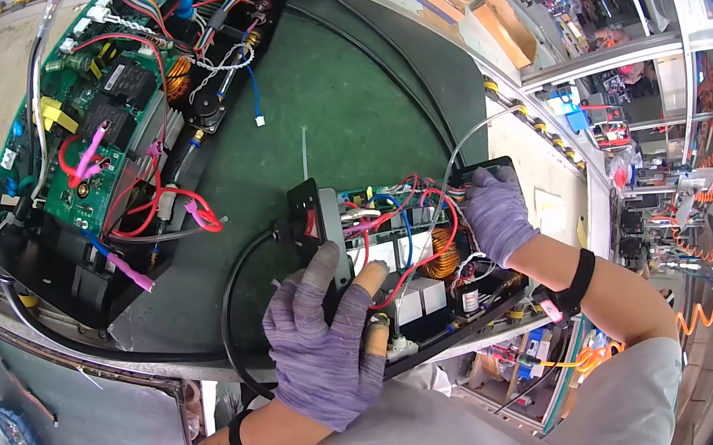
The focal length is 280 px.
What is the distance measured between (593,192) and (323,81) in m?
1.41

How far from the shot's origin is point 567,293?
248mm

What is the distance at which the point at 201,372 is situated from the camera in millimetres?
275

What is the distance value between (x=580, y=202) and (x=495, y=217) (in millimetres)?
1247

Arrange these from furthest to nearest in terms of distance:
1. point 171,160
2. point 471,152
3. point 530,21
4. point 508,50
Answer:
point 530,21
point 508,50
point 471,152
point 171,160

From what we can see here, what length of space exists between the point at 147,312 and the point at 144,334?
30 mm

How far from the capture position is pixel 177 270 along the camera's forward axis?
266 millimetres

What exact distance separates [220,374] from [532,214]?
0.87m

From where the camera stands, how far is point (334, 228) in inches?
8.52

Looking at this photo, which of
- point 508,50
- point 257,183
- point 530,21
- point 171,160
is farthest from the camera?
point 530,21

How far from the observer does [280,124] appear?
0.32 meters

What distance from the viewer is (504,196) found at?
0.31 m

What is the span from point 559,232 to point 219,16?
1149mm

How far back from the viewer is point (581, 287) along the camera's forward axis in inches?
9.05

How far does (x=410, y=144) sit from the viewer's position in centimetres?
40.9

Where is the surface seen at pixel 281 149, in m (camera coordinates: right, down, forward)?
(-0.088, -0.087, 0.317)

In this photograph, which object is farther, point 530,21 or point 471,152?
point 530,21

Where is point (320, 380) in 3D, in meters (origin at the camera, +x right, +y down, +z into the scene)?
(-0.026, 0.123, 0.191)

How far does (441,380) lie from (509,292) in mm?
232

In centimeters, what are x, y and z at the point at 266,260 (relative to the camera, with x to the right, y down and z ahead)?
(-10.1, 4.3, 30.4)

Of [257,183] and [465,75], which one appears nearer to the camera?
[257,183]

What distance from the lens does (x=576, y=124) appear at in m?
0.86
